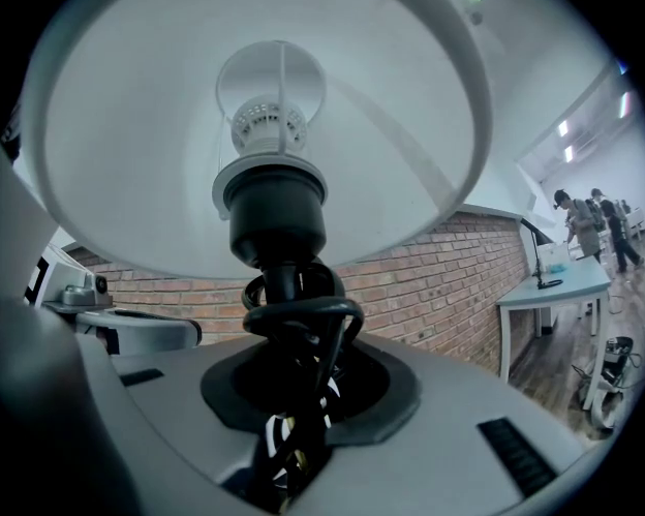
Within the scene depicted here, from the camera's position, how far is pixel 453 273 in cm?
74.4

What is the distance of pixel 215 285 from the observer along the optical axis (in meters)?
0.56

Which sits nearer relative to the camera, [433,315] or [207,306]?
[207,306]

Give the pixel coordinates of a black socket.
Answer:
(273, 215)

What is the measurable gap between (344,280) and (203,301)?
0.60 meters

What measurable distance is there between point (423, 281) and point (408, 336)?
275 millimetres

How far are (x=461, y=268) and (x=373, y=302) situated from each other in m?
0.64

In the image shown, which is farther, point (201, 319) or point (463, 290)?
point (463, 290)

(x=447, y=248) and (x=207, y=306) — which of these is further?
(x=447, y=248)

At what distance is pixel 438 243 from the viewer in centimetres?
77.5

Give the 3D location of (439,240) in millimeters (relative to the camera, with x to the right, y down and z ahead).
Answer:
(679, -99, 781)

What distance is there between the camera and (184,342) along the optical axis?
9.9cm

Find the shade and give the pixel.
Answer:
(132, 149)

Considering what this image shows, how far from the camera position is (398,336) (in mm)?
619

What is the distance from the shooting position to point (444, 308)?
26.93 inches

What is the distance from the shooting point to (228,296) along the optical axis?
56.4cm

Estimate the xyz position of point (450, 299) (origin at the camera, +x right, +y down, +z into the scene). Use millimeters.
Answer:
(693, 227, 701)

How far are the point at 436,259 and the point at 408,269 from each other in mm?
215

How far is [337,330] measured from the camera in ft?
0.23
